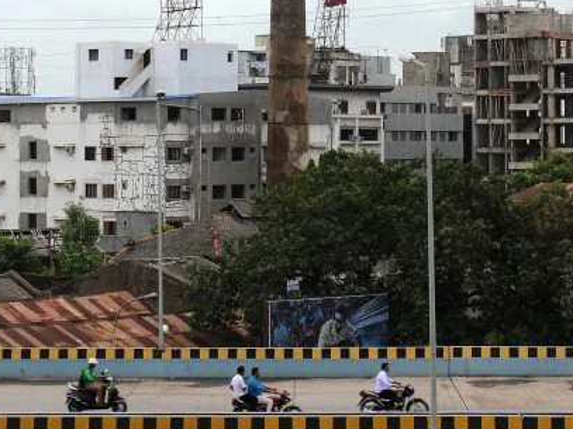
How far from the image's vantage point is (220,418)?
29.3 metres

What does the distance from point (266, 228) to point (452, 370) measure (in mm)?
12046

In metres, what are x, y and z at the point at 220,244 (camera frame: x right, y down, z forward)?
(-2.77, 1.24, 63.26)

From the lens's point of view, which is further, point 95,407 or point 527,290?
point 527,290

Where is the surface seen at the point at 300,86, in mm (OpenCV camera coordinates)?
(628, -5717, 67462)

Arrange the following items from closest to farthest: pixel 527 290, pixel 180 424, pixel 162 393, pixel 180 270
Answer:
1. pixel 180 424
2. pixel 162 393
3. pixel 527 290
4. pixel 180 270

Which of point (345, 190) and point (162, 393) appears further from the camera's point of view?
point (345, 190)

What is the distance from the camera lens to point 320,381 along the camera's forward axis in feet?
120

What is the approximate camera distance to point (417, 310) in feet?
138

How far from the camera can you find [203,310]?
4566 cm

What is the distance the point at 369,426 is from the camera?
29.2m

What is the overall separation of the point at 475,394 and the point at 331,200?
12.0m

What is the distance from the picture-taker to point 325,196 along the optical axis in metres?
45.6

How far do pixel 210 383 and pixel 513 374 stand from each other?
24.1 feet

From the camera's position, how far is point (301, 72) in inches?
2656

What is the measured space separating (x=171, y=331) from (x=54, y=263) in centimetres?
3073

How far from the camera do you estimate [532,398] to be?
112 feet

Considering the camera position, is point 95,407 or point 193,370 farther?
point 193,370

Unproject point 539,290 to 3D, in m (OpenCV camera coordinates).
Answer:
(7.14, 2.14, 42.98)

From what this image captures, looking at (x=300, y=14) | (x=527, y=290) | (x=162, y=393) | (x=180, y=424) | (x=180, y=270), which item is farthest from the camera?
(x=300, y=14)

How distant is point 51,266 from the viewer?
74892 mm

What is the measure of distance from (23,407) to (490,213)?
17.4 meters

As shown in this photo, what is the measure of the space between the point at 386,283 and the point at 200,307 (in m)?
5.79
